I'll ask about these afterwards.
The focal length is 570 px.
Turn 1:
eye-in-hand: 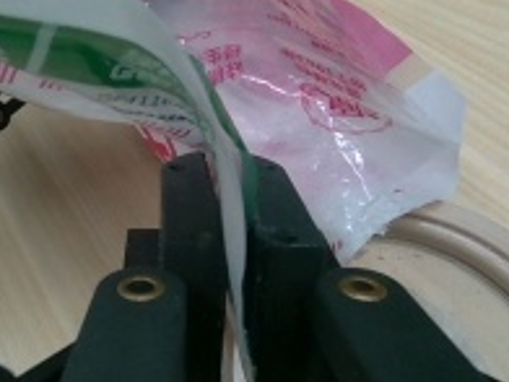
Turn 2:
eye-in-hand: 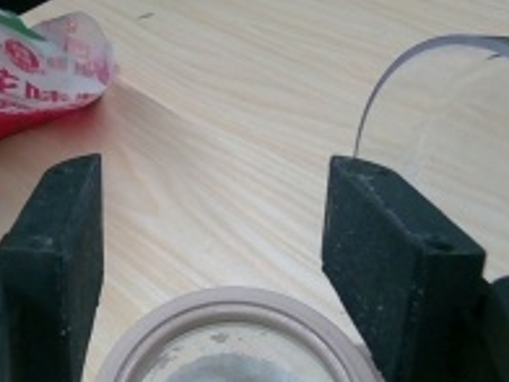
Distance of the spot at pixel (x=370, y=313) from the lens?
9.0 centimetres
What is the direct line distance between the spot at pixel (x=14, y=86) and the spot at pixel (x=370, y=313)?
29.0 centimetres
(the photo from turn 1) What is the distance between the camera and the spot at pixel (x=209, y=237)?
7.8 centimetres
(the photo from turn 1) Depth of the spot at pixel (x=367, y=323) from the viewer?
6.8 centimetres
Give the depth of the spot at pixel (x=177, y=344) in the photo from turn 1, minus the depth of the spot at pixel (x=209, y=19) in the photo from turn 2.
-41.1 centimetres
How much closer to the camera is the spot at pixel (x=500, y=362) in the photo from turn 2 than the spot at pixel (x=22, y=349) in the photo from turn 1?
14.0 centimetres
